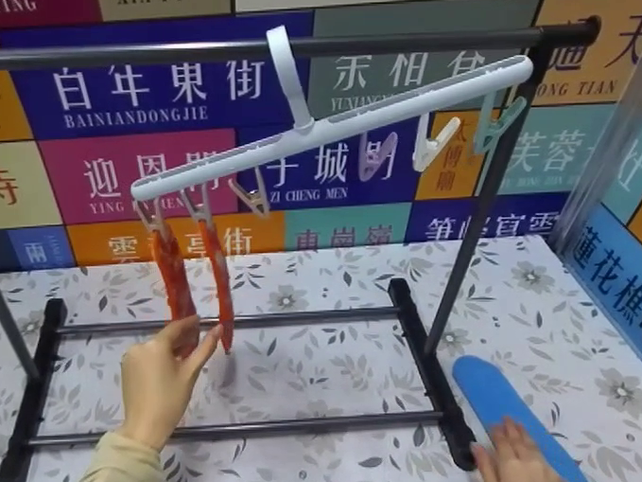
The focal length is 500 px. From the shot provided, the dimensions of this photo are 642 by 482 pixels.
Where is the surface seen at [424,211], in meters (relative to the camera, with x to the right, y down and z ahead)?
(0.186, -0.054, 0.970)

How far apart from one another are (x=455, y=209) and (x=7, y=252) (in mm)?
834

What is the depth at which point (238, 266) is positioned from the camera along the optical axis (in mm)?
909

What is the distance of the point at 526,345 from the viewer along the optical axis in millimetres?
836

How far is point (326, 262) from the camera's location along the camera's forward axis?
938 mm

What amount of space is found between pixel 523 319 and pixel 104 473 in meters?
0.701

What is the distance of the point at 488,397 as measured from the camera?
29.40 inches

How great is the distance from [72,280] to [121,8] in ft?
1.590

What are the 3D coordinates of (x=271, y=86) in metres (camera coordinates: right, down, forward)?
(-0.075, -0.229, 0.746)

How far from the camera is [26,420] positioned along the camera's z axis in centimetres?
62.0

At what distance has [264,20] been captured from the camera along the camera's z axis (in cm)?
66.1

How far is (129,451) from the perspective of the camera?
41.9 cm

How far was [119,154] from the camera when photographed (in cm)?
76.6

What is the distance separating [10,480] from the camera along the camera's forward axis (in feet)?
1.798

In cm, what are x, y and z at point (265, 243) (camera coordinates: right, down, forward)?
(-10.4, 0.5, 93.3)

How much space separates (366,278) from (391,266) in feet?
0.197
